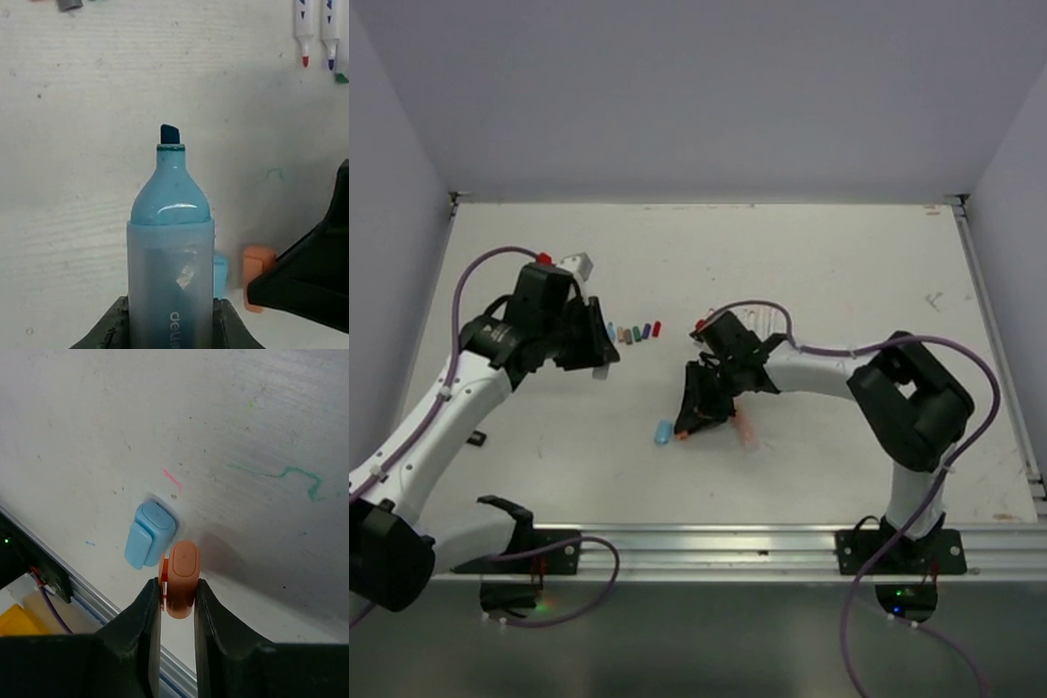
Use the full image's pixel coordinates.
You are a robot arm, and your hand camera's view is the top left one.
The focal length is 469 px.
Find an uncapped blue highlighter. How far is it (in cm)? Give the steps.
Location: (169, 249)
Opposite edges: (128, 311), (211, 311)
Span in pixels = 211 - 128 = 83 px
Actual span ≈ 2.2 cm
Distance = focal length * actual span / span in pixels = 469 * 2.2 / 83 = 12.4 cm
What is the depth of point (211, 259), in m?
0.13
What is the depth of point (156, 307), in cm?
12.1
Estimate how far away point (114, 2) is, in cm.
27.2
